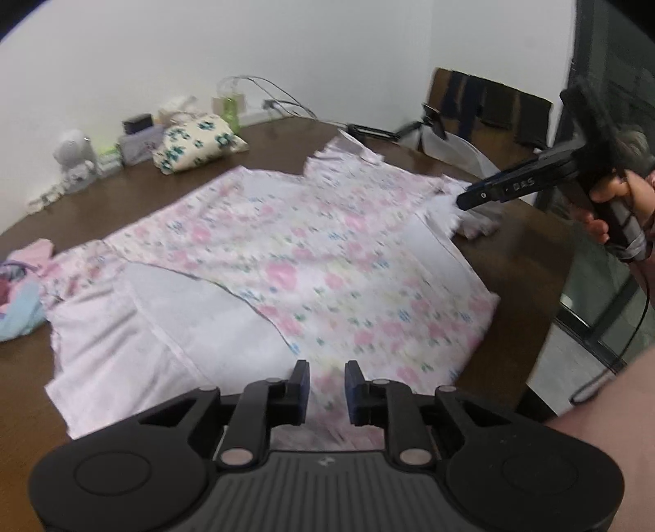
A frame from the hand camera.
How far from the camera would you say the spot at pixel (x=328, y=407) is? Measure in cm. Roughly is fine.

It's about 18 cm away.

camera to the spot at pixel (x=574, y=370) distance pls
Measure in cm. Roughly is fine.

Depth: 104 cm.

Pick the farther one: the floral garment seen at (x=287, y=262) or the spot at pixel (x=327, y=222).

The spot at pixel (x=327, y=222) lies farther out.

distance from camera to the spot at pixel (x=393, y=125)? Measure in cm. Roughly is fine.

It's roughly 107 cm from the lens.

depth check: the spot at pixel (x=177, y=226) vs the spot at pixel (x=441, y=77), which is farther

That would be the spot at pixel (x=441, y=77).

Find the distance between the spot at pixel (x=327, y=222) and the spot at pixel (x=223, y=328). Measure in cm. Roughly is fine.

Around 16 cm.

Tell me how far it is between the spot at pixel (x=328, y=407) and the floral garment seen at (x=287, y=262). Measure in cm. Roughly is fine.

I'd say 14 cm.

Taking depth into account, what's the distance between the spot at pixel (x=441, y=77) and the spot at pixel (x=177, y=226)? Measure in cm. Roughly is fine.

approx 92 cm

